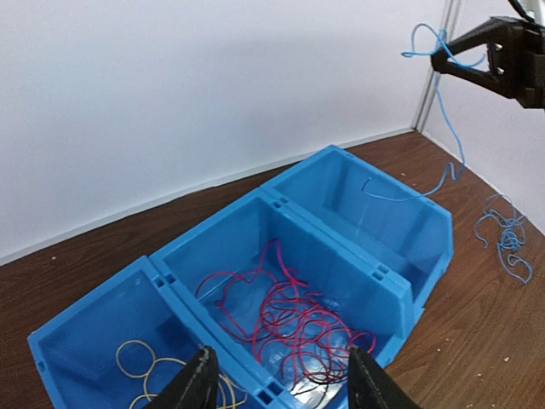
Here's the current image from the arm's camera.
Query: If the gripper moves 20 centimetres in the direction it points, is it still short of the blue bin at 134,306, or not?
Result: Nope
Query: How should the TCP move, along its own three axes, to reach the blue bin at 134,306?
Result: Left by 15.3 centimetres, down by 10.9 centimetres and forward by 13.4 centimetres
